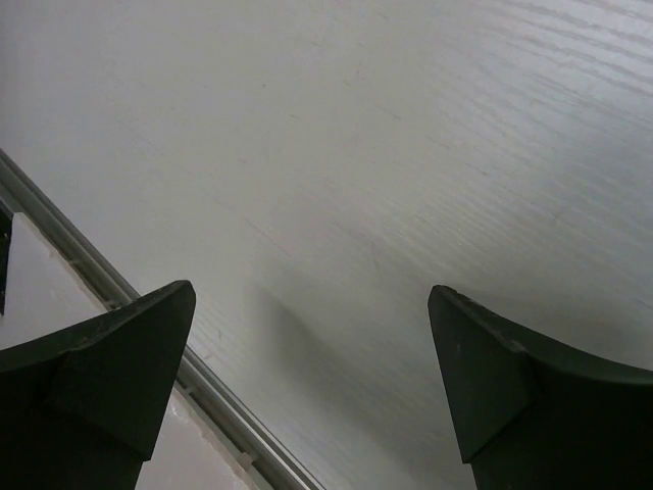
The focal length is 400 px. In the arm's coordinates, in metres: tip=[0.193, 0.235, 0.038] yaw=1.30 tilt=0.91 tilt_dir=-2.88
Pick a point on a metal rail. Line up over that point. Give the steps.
Metal rail: pixel (213, 394)
Spot straight below the gripper: (346, 282)
Error right in the image ≈ -0.089 m
Error up in the image ≈ -0.079 m
Image right, in the arm's axes = (cos(yaw), sin(yaw)) = (cos(1.30), sin(1.30)) = (0.267, 0.964)
Image up, in the arm's axes = (-sin(yaw), cos(yaw)) = (-0.964, 0.267)
Move = error right × image right + error up × image up = -0.089 × (0.267, 0.964) + (-0.079) × (-0.964, 0.267) = (0.052, -0.107) m
New position = tip + move = (0.193, 0.235) + (0.052, -0.107) = (0.245, 0.128) m
Length of the move = √(0.052² + (-0.107)²) = 0.119 m
Lined up already (within 0.02 m)? 0.119 ≥ 0.02, so no
